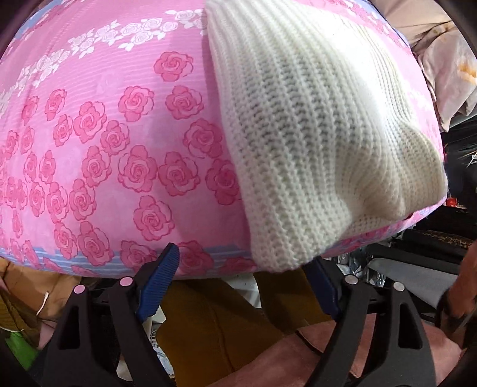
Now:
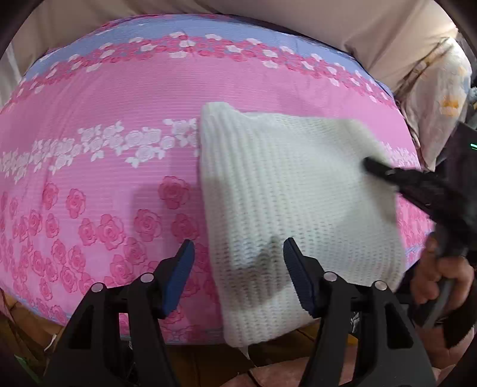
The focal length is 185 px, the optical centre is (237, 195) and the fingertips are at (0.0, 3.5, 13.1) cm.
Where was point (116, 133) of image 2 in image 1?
[111, 29]
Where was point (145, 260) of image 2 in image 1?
[127, 145]
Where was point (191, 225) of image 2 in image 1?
[193, 97]
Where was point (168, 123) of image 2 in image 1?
[171, 13]
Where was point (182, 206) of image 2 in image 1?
[182, 78]
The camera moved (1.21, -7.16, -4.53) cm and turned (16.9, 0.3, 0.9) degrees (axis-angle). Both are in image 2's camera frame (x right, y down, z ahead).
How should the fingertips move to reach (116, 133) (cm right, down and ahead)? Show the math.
Match in image 1: (111, 29)
Lens distortion: too large to triangulate
Depth ≈ 20.6 cm
Right of the camera ≈ -16.9 cm
Down from the camera ≈ -8.7 cm
From the fingertips = (right, down, depth) − fingertips = (-16.9, -8.7, 20.6) − (0.0, 3.5, 13.1) = (-16.9, -12.2, 7.5) cm
Between the fingers? no
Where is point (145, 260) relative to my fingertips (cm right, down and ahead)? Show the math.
Match in image 1: (127, 145)
Lens distortion: too large to triangulate
Depth ≈ 17.6 cm
Right of the camera ≈ -10.2 cm
Down from the camera ≈ 7.1 cm
From the fingertips = (right, down, depth) − fingertips = (-10.2, 7.1, 17.6) − (0.0, 3.5, 13.1) = (-10.2, 3.6, 4.5) cm
Between the fingers? no
